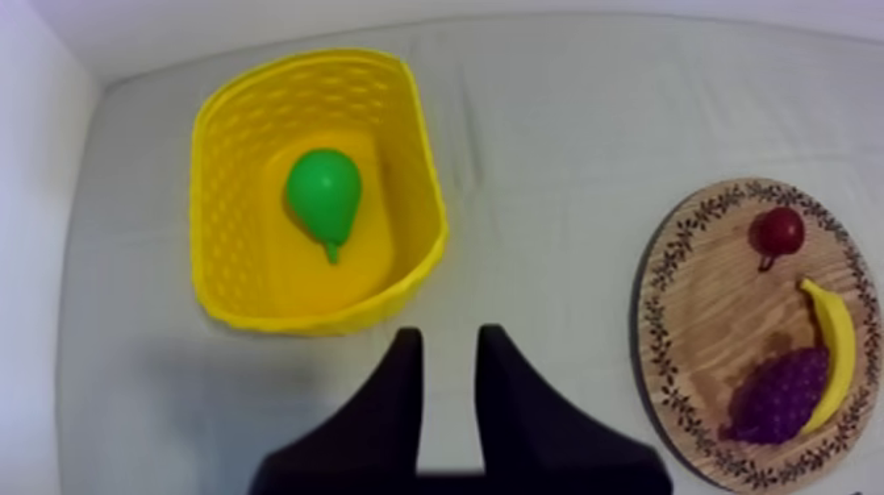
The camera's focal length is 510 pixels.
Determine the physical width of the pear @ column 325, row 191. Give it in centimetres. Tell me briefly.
That'd be about 6.5 cm.
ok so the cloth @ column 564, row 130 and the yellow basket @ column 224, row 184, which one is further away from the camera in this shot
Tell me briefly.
The cloth is the more distant one.
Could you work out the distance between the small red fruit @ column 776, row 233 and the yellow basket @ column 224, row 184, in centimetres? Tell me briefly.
I'd say 52.8 cm.
